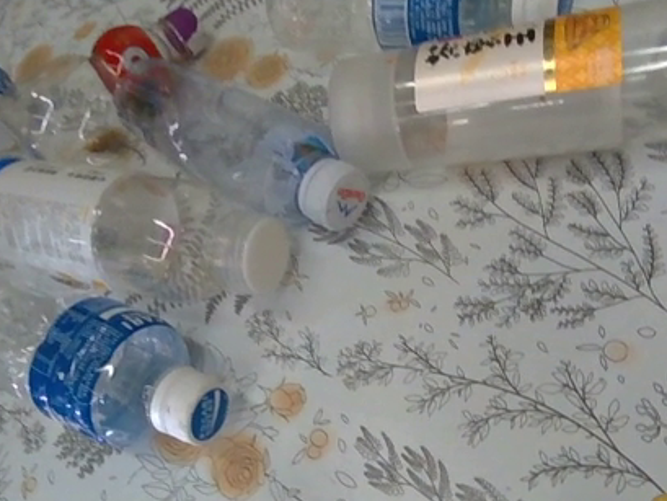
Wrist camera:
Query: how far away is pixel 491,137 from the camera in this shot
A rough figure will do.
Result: 284 mm
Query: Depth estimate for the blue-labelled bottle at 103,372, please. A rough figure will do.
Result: 274 mm
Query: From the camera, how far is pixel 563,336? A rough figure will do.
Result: 263 mm
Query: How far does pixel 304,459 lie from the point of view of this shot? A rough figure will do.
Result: 281 mm
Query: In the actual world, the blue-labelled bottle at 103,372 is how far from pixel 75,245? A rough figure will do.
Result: 78 mm
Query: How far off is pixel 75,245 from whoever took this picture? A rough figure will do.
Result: 320 mm
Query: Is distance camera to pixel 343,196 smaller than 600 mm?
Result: yes
